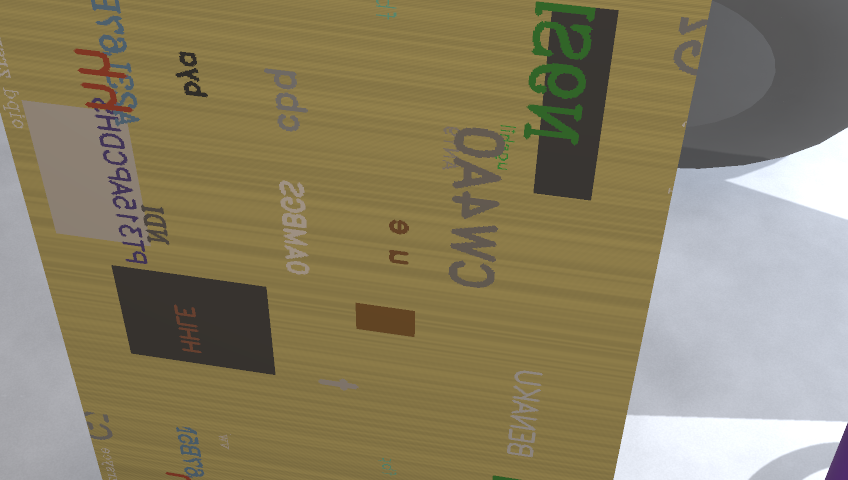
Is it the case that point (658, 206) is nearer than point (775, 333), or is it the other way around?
point (658, 206)

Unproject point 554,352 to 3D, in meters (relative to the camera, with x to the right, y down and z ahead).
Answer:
(0.039, 0.034, 0.352)

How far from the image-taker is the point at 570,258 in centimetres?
32.6

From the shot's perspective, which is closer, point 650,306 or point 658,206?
point 658,206

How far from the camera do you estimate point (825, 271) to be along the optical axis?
558 millimetres

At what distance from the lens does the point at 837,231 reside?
1.902 ft

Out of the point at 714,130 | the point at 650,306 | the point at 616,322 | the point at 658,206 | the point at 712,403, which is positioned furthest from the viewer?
the point at 714,130

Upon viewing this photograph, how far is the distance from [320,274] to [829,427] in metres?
0.25

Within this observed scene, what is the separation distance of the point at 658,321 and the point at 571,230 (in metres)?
0.23

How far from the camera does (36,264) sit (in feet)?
1.82

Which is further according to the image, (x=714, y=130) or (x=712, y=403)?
(x=714, y=130)

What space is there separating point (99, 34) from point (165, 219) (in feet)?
0.20

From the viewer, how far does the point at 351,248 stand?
1.111ft

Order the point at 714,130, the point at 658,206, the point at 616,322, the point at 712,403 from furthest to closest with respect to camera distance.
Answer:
the point at 714,130, the point at 712,403, the point at 616,322, the point at 658,206

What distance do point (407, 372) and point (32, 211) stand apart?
12.4 cm

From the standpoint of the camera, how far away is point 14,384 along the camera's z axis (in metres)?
0.50

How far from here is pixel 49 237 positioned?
35.8 centimetres

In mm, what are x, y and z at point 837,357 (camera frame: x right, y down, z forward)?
(181, 52, 518)

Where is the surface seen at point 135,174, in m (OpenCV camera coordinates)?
(-0.082, -0.019, 0.334)

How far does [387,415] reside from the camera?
0.39 meters

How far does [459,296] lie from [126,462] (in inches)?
6.36

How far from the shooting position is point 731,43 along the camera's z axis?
27.38 inches
